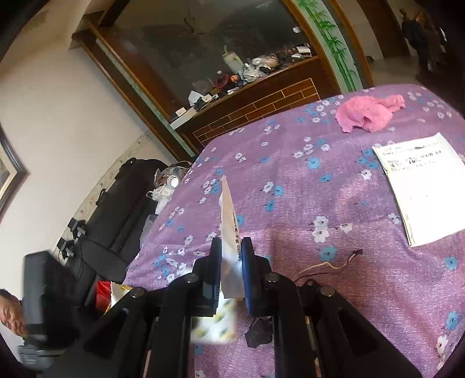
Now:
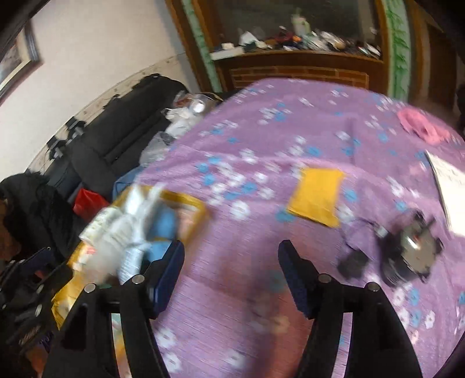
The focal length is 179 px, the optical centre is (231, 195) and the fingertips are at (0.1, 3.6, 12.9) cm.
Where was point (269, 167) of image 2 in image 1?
[201, 253]
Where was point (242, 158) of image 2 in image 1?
[185, 247]
